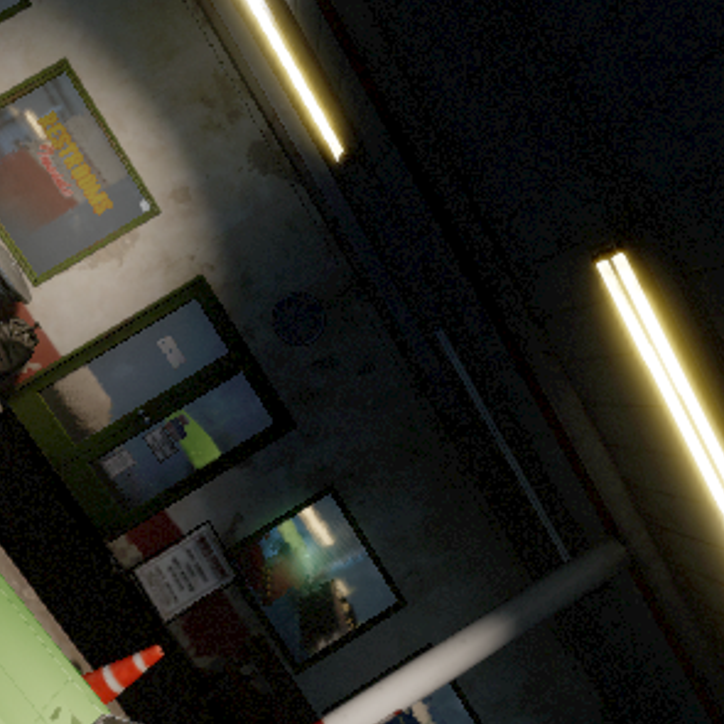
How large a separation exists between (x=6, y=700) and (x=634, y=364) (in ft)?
11.4

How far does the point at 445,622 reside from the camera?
9.15m

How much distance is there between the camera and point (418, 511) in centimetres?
919

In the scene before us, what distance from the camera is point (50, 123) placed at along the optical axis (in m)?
9.06

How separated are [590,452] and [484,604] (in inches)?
175

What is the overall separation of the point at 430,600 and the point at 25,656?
6.45 meters

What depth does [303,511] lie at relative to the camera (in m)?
9.10

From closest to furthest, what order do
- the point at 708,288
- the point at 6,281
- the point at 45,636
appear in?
the point at 708,288
the point at 45,636
the point at 6,281

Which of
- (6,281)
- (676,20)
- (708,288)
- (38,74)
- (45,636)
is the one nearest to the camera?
(676,20)

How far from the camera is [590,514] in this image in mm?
6627

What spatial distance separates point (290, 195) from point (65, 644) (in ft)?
17.8

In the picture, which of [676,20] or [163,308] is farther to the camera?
[163,308]

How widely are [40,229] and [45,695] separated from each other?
21.9 ft

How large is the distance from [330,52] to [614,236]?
3924mm

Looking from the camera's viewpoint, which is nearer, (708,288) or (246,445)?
(708,288)

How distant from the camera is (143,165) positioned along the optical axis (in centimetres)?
909

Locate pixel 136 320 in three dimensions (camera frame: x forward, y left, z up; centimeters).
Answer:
(906, 246, 37)

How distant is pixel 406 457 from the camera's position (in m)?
9.21

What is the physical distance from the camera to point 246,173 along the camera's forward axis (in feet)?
30.2

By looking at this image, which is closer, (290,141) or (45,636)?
(45,636)

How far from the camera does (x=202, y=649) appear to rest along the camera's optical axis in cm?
885

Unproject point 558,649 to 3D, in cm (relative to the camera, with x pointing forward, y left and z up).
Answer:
(928, -248, -362)

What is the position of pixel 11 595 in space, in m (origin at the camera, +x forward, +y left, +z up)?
(3.66, 1.66, -1.12)
